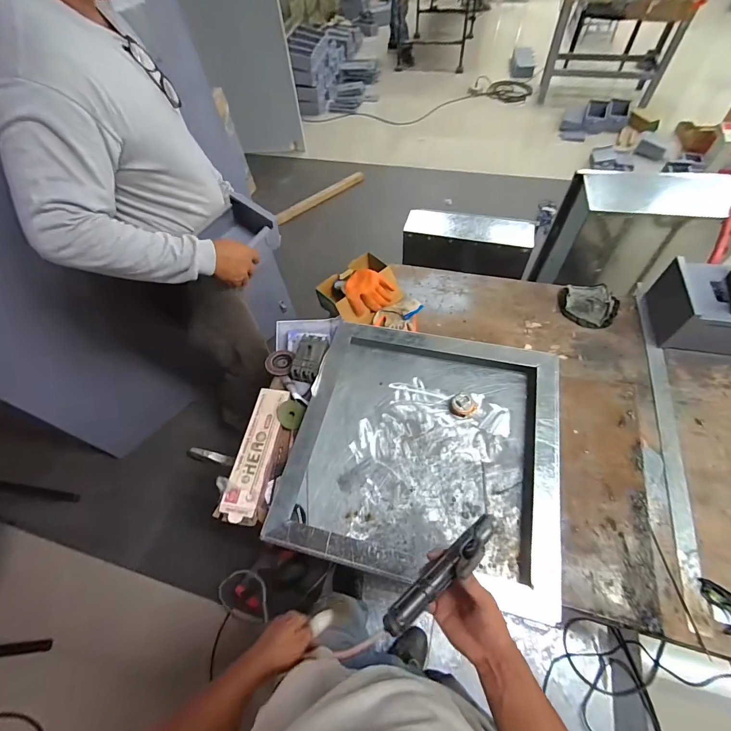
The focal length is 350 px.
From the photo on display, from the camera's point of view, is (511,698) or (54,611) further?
(54,611)

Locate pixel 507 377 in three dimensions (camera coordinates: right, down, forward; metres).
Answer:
(0.382, 0.033, 0.955)

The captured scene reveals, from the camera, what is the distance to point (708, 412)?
890 mm

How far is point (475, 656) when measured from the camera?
46.5cm

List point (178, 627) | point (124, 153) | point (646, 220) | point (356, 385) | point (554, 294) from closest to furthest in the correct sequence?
point (124, 153)
point (356, 385)
point (554, 294)
point (646, 220)
point (178, 627)

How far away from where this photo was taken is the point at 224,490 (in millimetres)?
837

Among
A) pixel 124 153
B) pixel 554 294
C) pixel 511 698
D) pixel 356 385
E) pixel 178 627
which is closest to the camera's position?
pixel 511 698

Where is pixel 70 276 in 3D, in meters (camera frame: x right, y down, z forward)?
(-1.413, -0.425, 1.697)

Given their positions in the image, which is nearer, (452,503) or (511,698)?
(511,698)

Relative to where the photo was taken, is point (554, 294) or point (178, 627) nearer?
point (554, 294)

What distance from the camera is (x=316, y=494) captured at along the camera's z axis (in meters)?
0.866

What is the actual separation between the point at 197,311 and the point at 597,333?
119.8 cm

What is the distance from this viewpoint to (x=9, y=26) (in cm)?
53.5

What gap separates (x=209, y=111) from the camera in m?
1.211

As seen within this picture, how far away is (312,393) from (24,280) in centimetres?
159.0

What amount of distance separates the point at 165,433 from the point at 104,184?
1.428m

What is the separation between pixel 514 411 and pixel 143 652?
2.313m

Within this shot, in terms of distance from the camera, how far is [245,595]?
4.157 feet

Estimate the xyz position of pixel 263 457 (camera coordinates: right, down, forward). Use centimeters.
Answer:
(-25.7, 23.1, 89.0)

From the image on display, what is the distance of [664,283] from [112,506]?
228.9 centimetres

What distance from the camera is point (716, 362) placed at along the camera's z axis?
3.255 feet

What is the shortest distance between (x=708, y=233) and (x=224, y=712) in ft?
5.834

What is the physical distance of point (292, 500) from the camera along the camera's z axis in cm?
79.9
